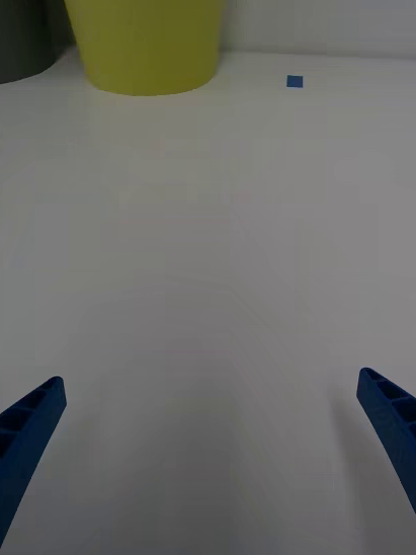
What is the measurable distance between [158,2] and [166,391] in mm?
357

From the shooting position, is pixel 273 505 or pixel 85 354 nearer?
pixel 273 505

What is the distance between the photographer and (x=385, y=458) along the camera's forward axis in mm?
163

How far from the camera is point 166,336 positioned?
0.205 metres

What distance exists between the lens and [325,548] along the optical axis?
141 mm

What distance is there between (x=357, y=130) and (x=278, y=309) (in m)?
0.247

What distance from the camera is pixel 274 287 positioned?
23.0 cm

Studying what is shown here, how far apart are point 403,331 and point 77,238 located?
202 millimetres

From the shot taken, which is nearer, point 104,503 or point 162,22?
point 104,503

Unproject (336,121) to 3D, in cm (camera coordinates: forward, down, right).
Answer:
(38.8, -15.5, 12.7)

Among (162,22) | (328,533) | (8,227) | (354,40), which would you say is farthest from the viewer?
(354,40)

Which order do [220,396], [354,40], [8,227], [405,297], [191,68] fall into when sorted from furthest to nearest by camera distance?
[354,40]
[191,68]
[8,227]
[405,297]
[220,396]

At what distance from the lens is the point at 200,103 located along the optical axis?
415mm

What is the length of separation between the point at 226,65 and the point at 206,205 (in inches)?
12.02

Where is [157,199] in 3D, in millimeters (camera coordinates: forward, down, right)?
(292, -58, -37)

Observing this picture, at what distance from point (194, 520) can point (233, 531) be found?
0.57 inches

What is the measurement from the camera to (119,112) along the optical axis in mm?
396

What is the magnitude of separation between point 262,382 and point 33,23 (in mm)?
476

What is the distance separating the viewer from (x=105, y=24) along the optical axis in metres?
0.377

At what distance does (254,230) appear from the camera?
26.7 centimetres

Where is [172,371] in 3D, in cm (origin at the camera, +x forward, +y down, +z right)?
(19.1, 4.5, -1.7)

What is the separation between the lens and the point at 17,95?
0.426m

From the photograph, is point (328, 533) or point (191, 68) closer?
point (328, 533)
